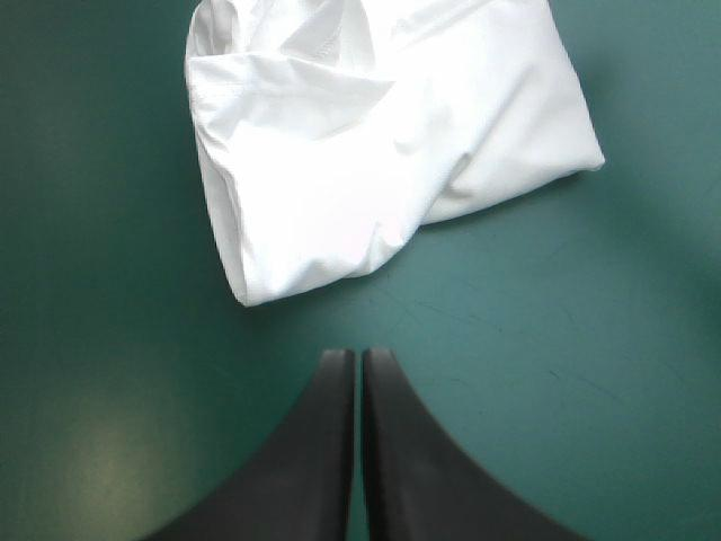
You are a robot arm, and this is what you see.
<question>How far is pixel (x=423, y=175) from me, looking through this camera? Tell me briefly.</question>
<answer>The estimated depth of pixel (x=423, y=175) from the camera is 34.7 cm.</answer>
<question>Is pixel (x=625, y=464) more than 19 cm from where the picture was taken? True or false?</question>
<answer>true</answer>
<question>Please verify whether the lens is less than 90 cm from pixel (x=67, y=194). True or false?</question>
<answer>true</answer>
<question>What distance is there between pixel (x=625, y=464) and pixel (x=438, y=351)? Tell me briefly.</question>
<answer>The Euclidean distance from pixel (x=625, y=464) to pixel (x=438, y=351) measures 12.9 cm.</answer>
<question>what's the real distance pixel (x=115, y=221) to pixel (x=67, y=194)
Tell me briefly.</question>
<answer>Straight-line distance, pixel (x=115, y=221) to pixel (x=67, y=194): 3.8 cm.</answer>
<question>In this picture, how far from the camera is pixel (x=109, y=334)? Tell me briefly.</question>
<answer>The camera sees pixel (x=109, y=334) at a depth of 35.4 cm.</answer>
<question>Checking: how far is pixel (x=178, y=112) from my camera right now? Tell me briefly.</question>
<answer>In this image, the depth of pixel (x=178, y=112) is roughly 38.8 cm.</answer>
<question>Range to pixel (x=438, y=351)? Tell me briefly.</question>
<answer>Along the camera's viewing axis, pixel (x=438, y=351) is 35.5 cm out.</answer>
